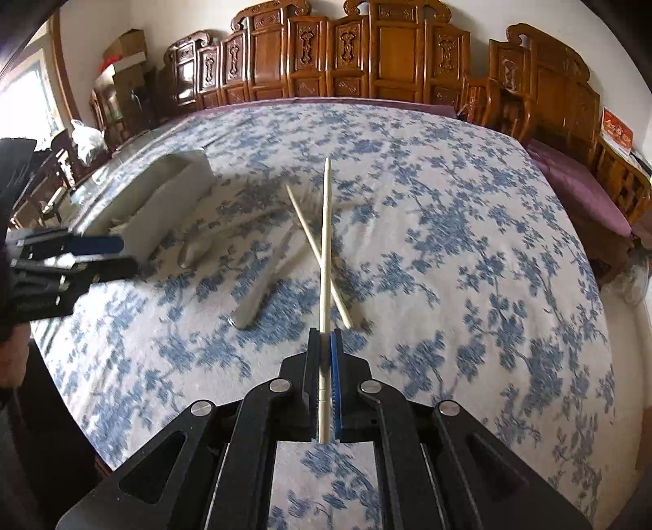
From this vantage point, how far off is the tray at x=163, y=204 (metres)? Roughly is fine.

0.25

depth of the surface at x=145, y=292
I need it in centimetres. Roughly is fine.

22

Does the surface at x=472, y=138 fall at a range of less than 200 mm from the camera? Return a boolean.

false

